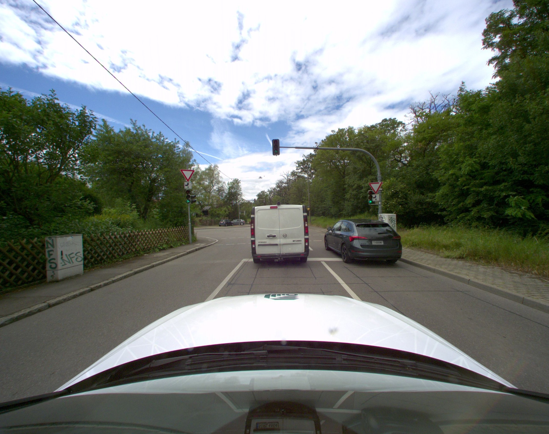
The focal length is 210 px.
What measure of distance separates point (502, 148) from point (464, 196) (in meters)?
3.15

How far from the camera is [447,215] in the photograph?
12.3 metres

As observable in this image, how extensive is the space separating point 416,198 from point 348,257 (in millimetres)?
12104

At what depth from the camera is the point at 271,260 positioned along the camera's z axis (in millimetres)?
6089

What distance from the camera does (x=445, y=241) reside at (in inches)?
280

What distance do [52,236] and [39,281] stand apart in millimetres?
1069

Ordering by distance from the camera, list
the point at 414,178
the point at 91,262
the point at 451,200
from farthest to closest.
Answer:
the point at 414,178, the point at 451,200, the point at 91,262

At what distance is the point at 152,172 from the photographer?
1159 cm

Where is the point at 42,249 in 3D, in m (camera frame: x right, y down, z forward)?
(-6.33, 0.90, 5.51)

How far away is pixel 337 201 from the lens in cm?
2955

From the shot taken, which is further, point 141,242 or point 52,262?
point 141,242

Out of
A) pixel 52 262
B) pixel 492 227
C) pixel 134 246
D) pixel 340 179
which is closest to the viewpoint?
pixel 52 262

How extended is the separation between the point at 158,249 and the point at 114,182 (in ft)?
14.4

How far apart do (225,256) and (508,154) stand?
12412mm

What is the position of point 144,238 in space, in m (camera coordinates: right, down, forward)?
(-5.87, 0.99, 8.99)

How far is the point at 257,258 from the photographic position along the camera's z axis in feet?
20.0

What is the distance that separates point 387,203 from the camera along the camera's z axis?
16334 millimetres

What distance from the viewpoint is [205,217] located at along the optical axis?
48.9 meters

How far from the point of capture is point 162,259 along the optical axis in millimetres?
7790

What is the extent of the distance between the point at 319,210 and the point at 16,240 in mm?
36466

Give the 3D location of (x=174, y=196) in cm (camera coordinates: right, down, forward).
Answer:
(-657, -122, 1303)

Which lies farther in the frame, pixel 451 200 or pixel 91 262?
pixel 451 200

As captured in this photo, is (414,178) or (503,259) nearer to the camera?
(503,259)
